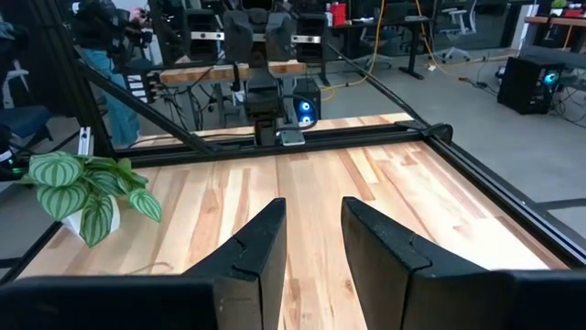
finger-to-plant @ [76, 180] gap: 42.2 centimetres
